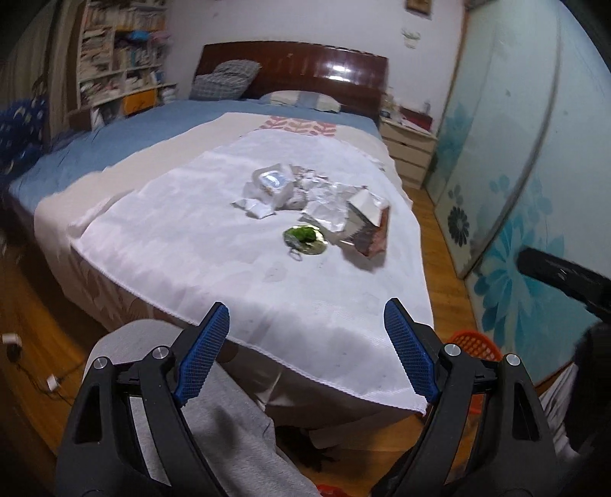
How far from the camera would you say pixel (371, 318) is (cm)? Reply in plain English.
Pixel (371, 318) is at a depth of 23.6 cm.
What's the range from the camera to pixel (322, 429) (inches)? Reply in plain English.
The camera sees pixel (322, 429) at a depth of 11.4 in.
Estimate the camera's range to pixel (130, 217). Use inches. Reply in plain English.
Relative to the camera, pixel (130, 217) sits at a depth of 12.3 in.
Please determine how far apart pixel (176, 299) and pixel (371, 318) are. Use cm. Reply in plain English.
The 3D distance between pixel (176, 299) and pixel (371, 318) comes to 20.6 cm.
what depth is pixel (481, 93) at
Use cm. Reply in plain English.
Relative to the camera, pixel (481, 93) sits at a depth of 98.6 cm.
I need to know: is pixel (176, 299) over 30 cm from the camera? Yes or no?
no
